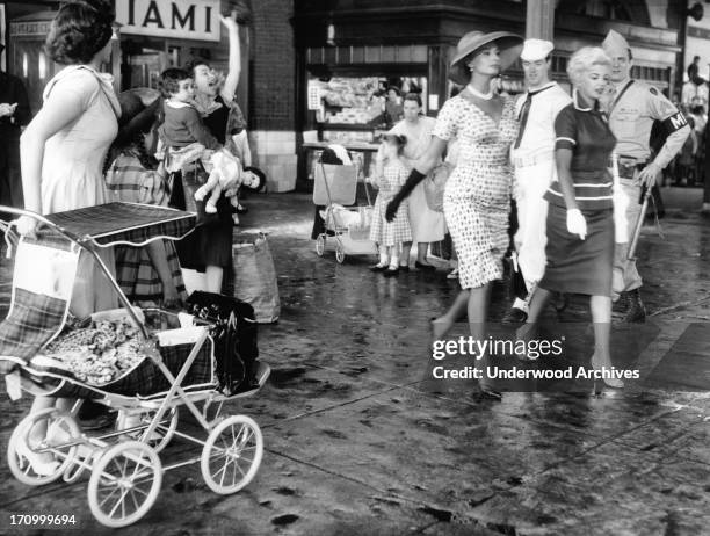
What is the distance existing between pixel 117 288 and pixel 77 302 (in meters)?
0.57

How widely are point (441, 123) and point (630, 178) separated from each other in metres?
2.47

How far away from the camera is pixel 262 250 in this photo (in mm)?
7113

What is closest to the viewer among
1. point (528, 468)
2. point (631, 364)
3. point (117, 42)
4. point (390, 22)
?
point (528, 468)

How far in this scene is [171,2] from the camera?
15.8 metres

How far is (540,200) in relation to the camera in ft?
21.9

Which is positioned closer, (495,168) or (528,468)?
(528,468)

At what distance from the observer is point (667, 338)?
6855 millimetres

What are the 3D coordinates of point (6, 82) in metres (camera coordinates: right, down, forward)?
(-4.06, -2.16, 11.38)

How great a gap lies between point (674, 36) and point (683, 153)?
3098 mm

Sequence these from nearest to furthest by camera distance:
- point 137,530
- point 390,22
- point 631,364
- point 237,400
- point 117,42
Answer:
point 137,530
point 237,400
point 631,364
point 117,42
point 390,22

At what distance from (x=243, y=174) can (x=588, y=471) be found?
11.0 feet

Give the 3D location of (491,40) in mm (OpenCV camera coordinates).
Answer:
(744, -1245, 5328)

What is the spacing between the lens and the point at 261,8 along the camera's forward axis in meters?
18.2

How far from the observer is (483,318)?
5406 millimetres

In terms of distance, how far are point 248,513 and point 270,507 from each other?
10 centimetres

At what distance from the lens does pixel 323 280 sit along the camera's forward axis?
918 cm

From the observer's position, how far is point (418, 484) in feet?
13.4

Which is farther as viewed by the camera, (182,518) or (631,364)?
(631,364)

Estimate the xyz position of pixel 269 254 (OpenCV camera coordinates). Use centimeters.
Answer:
(-63, -10, 722)

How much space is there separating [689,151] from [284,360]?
1787 centimetres

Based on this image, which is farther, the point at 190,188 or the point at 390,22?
the point at 390,22

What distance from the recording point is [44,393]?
3549 millimetres
